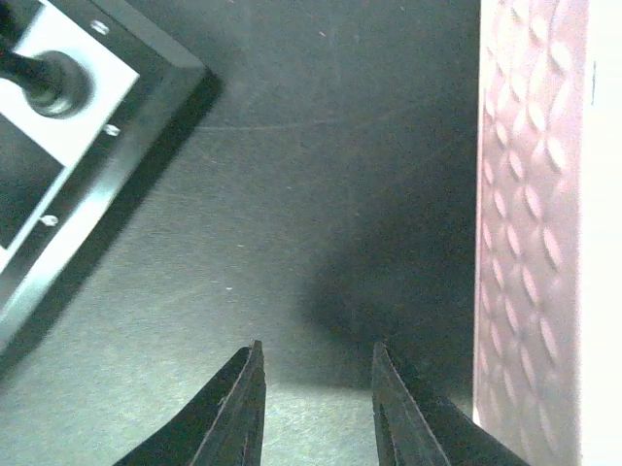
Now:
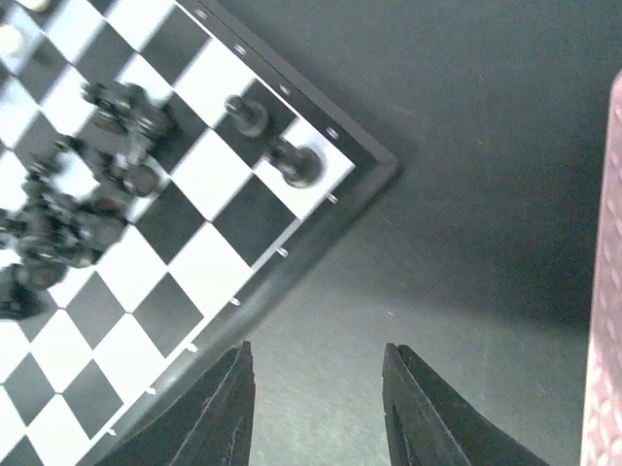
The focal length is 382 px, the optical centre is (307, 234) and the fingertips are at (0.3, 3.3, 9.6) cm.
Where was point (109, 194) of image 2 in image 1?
out of view
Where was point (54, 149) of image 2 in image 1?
out of view
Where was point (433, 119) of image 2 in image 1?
[258, 4]
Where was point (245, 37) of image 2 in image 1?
out of view
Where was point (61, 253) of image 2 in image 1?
out of view
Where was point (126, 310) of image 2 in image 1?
out of view
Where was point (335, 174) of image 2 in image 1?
[111, 92]
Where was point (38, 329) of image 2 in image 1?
out of view
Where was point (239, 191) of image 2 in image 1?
out of view
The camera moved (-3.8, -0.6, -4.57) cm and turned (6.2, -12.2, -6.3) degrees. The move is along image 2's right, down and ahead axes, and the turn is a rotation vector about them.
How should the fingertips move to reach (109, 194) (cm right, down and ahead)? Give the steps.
Same point in image 1: out of view, so can't triangulate
Estimated depth ≈ 18.0 cm
Right of the camera = (x − centre x) × depth ÷ focal length = (109 − 307) × 18.0 ÷ 382 = -9.3 cm
Down from the camera = (y − centre y) × depth ÷ focal length = (194 − 234) × 18.0 ÷ 382 = -1.9 cm
Offset = (right, down, depth) − fingertips = (-9.3, -1.9, 18.0) − (0.3, 3.3, 9.6) = (-9.6, -5.2, 8.4) cm
Would the fingertips close on that exact spot? no
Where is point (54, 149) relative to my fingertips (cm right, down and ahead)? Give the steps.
Same point in image 1: out of view, so can't triangulate
Estimated depth ≈ 20.1 cm
Right of the camera ≈ -13.5 cm
Down from the camera ≈ -4.6 cm
Offset = (right, down, depth) − fingertips = (-13.5, -4.6, 20.1) − (0.3, 3.3, 9.6) = (-13.8, -7.9, 10.5) cm
Would the fingertips close on that exact spot? no
